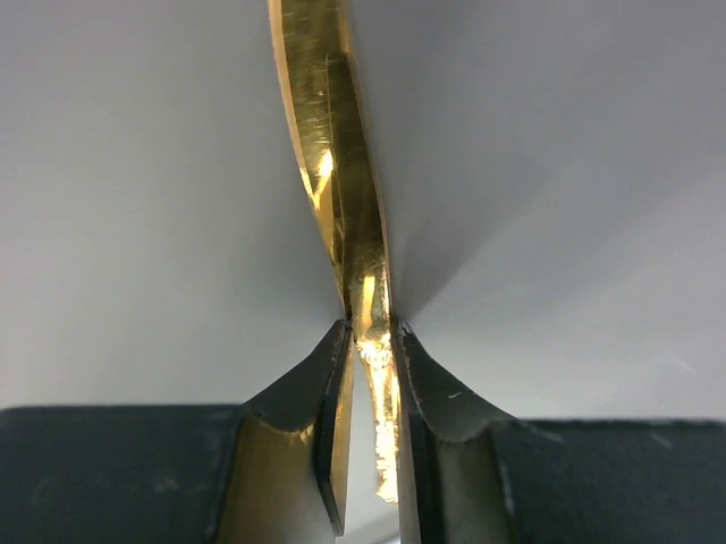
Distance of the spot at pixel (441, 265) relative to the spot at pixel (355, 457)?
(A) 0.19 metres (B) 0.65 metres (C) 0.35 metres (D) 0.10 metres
D
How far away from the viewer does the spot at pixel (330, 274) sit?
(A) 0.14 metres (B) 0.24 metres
A
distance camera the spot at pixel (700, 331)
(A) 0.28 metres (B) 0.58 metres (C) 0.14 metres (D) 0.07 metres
C
